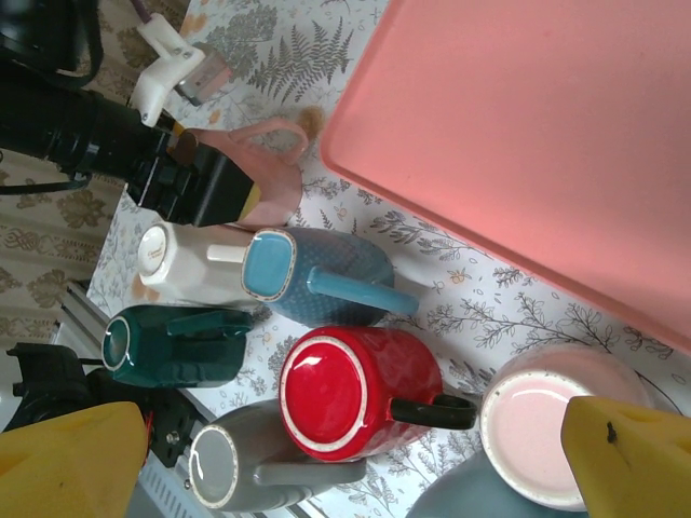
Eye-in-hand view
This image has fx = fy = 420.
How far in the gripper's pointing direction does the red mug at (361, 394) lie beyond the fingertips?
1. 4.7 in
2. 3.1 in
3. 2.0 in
1
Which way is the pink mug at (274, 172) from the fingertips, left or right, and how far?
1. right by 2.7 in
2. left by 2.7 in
2
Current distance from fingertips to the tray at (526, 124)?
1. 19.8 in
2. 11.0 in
2
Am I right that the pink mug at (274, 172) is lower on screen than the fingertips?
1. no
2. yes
1
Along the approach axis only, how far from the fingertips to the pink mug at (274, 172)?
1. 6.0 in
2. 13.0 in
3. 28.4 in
2
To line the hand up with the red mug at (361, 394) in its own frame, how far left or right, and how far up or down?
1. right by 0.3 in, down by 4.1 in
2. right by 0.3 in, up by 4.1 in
1
